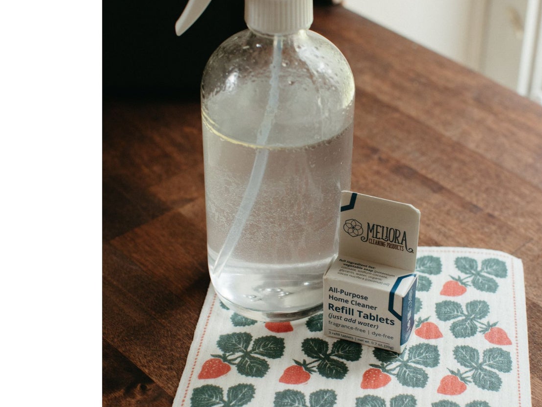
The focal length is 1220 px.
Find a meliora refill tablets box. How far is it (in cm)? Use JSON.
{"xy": [373, 273], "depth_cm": 59.6}
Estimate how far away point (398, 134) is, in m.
0.78
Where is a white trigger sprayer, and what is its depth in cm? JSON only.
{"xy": [268, 104], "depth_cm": 57.4}
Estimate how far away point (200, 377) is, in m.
0.59
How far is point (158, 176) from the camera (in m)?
0.74
